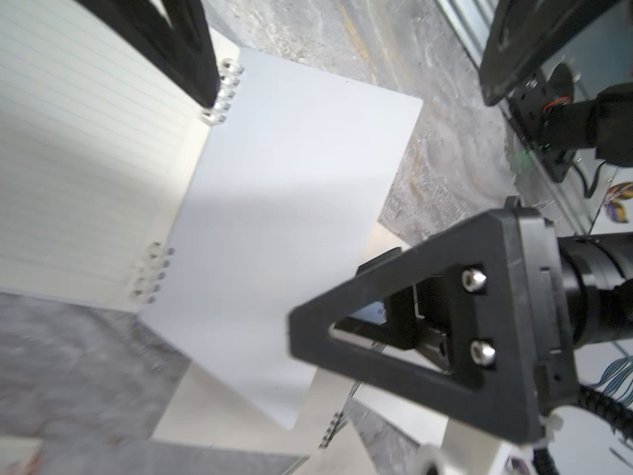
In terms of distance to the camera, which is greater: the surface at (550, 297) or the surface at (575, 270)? the surface at (575, 270)
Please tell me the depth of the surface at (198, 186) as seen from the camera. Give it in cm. ~22.0 centimetres
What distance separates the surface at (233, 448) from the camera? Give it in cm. ~28.6 centimetres
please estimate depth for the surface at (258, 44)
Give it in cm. ~22.7 centimetres
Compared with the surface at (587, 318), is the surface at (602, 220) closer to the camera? no
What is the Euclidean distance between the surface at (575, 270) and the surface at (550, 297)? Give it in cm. ~6.7 centimetres
